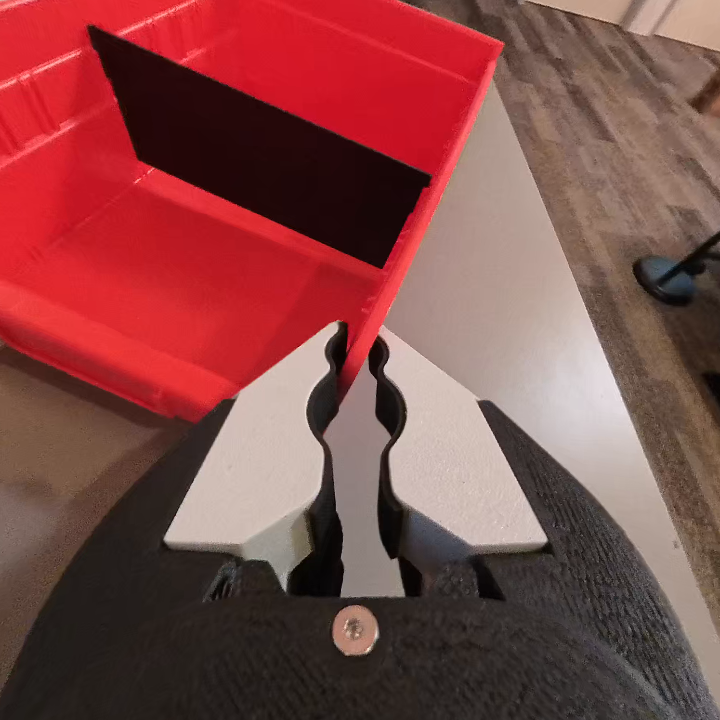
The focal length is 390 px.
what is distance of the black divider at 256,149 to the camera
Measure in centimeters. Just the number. 21.1
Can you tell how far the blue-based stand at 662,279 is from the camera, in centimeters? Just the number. 147.5
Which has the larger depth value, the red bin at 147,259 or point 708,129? point 708,129
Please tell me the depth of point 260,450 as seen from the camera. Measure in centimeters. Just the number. 8.2
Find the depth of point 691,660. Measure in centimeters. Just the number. 5.1
